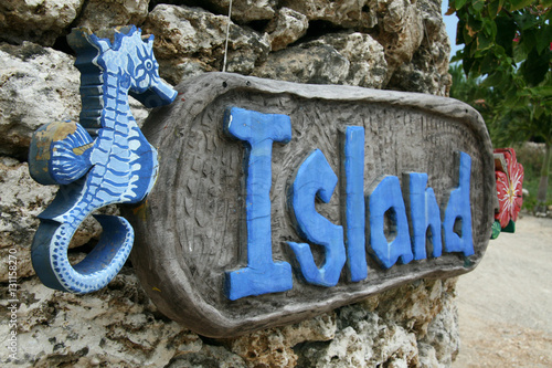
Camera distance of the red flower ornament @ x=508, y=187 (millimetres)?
1916 millimetres.
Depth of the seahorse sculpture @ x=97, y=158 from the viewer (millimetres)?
1071 millimetres.
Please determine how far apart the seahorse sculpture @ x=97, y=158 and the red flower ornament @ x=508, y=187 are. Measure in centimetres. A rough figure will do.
121 centimetres.
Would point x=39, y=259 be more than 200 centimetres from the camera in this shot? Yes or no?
No.
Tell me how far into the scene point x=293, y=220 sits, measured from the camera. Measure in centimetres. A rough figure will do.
131 centimetres.
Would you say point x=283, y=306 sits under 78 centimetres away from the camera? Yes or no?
No.
